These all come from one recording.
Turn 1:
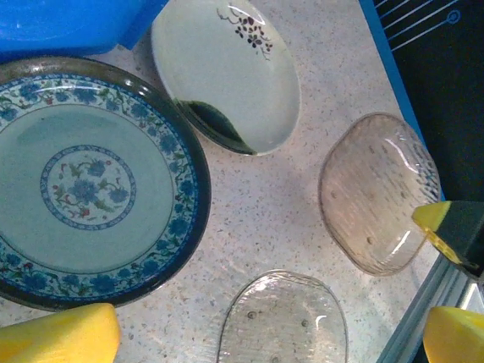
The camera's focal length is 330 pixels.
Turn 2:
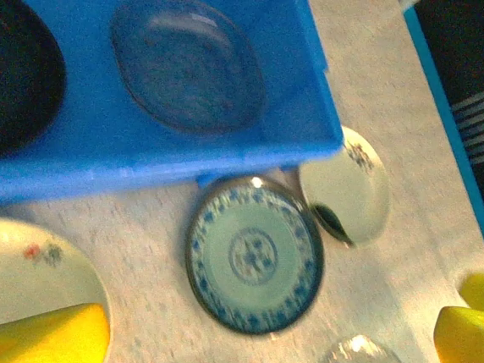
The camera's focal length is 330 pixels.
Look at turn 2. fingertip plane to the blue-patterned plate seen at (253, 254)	19.5 centimeters
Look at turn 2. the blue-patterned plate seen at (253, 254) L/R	left
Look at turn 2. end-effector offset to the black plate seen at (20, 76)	left: 18.2 centimeters, up: 4.7 centimeters, forward: 18.1 centimeters
